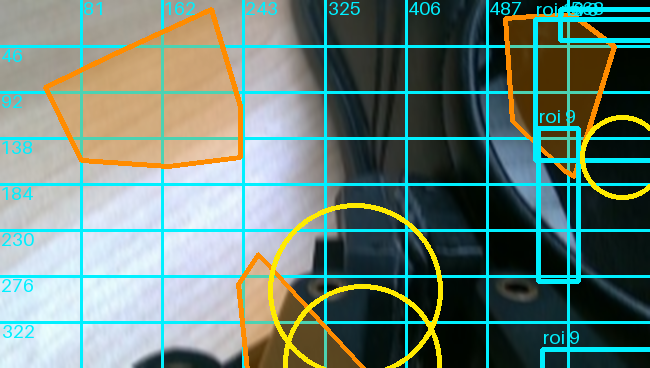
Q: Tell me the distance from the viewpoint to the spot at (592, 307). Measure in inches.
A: 3.1 in
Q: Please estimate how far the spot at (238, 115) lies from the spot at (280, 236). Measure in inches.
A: 1.8 in
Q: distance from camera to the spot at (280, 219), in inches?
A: 6.3 in
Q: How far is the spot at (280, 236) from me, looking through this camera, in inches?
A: 6.2 in
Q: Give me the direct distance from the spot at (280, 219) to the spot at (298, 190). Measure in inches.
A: 0.5 in
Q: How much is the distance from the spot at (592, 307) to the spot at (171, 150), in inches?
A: 5.1 in
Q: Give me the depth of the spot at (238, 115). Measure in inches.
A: 6.7 in
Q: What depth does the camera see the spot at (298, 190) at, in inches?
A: 6.5 in
